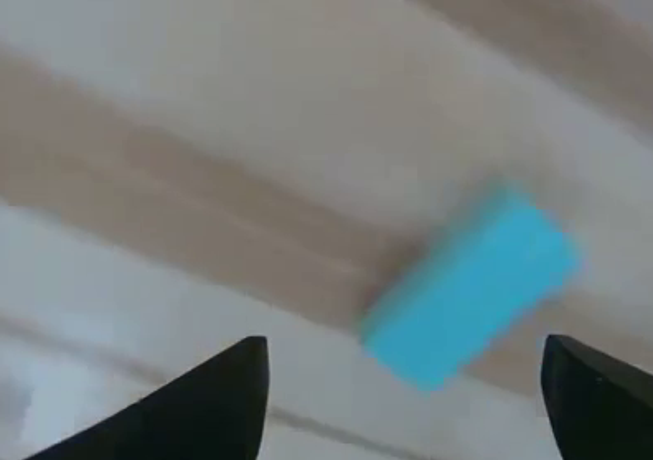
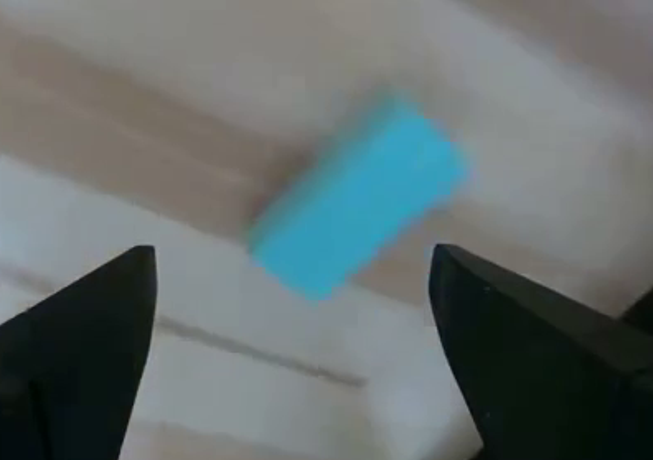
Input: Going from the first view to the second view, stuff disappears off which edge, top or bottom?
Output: top
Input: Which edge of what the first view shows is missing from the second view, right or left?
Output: left
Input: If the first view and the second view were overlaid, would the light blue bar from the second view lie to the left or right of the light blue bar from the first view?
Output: left
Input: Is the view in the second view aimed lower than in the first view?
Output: yes
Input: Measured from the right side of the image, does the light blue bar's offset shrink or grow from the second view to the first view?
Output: shrink
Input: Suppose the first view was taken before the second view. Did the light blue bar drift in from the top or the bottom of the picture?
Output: the bottom
